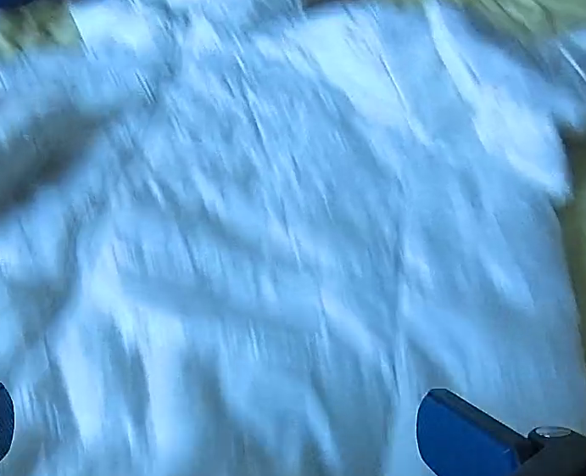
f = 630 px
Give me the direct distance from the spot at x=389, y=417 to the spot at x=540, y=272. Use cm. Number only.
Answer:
10.9
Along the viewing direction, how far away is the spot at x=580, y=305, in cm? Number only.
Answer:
29.2
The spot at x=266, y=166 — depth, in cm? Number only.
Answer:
39.3
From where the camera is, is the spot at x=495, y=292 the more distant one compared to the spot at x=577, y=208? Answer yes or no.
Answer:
No
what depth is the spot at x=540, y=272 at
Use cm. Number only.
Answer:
29.3
